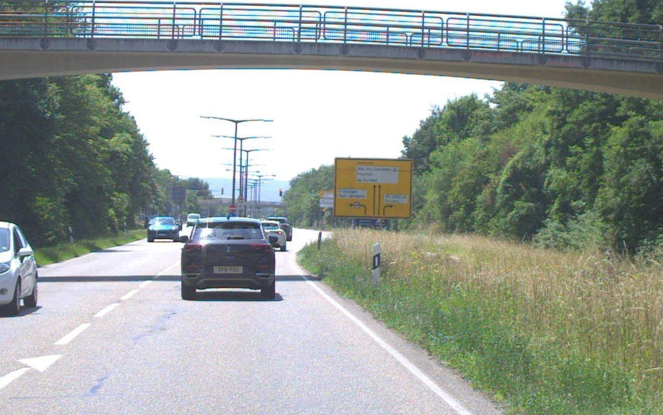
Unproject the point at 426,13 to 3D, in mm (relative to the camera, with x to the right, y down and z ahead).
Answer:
(2475, -4993, 46837)

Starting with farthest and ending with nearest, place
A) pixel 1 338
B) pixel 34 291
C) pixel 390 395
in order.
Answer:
pixel 34 291, pixel 1 338, pixel 390 395

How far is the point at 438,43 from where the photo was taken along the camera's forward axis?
47.0m

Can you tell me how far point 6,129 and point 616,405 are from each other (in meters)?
64.4

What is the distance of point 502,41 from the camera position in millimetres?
47189

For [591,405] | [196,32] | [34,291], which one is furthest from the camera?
[196,32]

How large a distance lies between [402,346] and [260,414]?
701 centimetres

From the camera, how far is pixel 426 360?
1886cm

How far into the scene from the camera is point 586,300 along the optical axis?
70.1 feet

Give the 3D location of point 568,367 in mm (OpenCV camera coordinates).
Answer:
(2209, 1486, 16815)

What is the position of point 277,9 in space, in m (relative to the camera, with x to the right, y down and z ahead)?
(-1.40, -5.09, 46.32)

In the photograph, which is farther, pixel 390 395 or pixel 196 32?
pixel 196 32

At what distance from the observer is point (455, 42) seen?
47.0m

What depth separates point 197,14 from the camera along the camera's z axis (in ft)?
150

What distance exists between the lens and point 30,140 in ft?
240

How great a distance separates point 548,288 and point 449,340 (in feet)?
9.21

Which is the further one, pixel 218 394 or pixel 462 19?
pixel 462 19

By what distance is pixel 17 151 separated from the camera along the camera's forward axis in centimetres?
7278

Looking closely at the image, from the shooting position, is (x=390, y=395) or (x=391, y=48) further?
(x=391, y=48)

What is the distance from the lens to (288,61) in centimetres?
4785

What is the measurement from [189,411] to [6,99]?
52.9 meters

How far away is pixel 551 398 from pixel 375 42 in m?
33.3

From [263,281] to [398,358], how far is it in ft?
43.6
